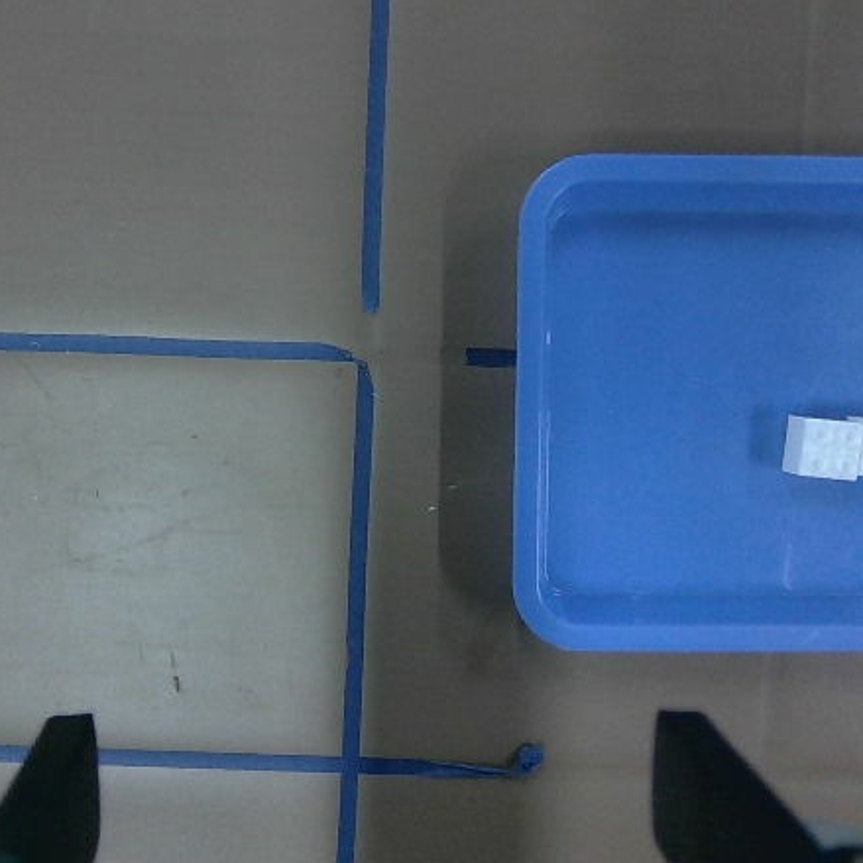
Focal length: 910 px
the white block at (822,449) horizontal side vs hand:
right
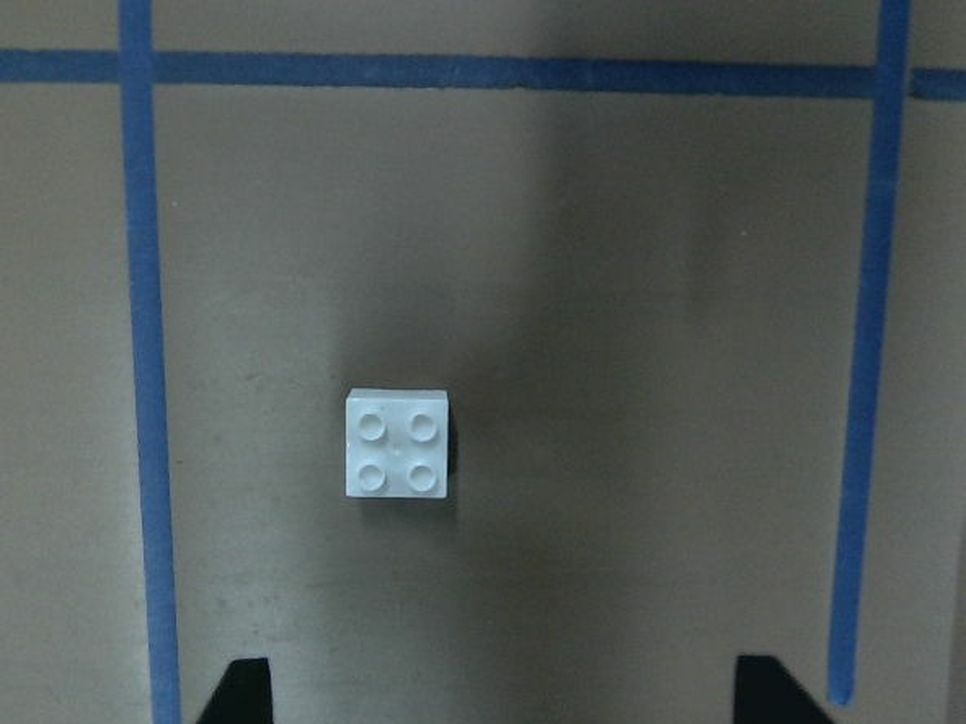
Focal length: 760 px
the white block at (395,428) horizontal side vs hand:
left
